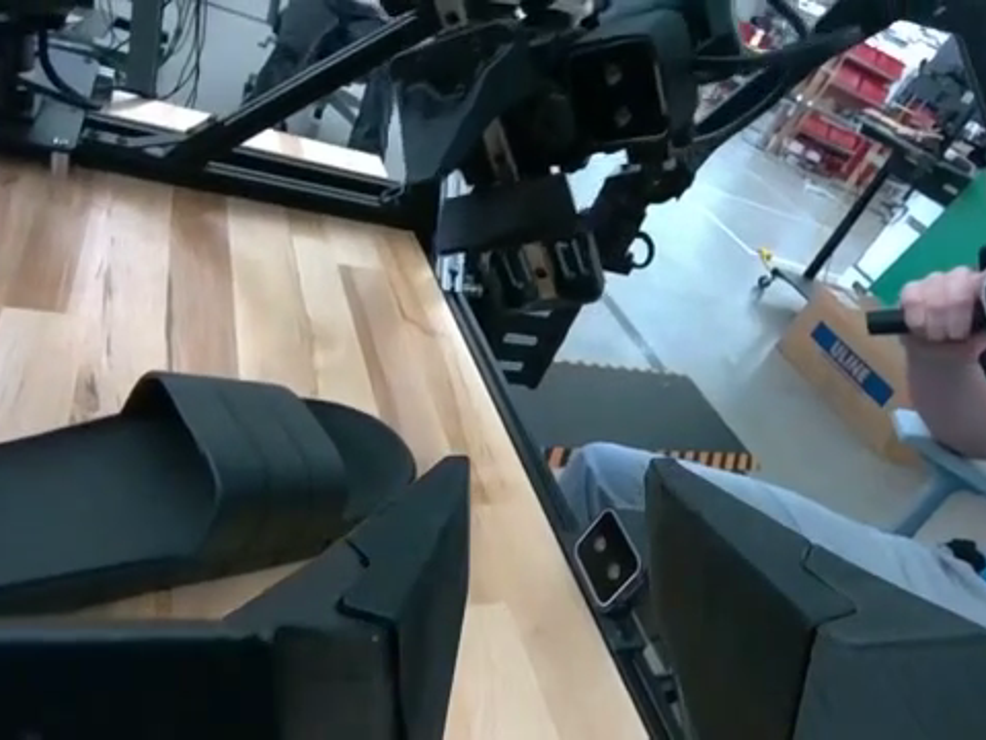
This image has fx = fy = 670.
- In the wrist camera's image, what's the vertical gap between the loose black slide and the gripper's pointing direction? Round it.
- 10 cm down
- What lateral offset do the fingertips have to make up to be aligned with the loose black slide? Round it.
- 19 cm to the left
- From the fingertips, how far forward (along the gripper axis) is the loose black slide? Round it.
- 16 cm
